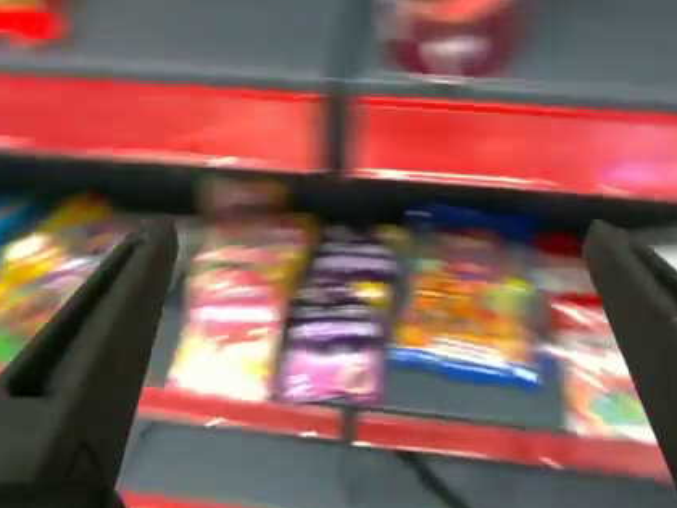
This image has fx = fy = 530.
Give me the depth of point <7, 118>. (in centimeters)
It's roughly 28.5 cm from the lens.
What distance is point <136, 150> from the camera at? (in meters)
Estimated at 0.279 m.
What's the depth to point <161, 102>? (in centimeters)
About 26.6 cm from the camera.
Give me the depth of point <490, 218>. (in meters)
About 0.680 m.
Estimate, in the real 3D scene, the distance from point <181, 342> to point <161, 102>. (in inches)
Around 16.5 in.
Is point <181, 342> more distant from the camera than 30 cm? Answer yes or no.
yes
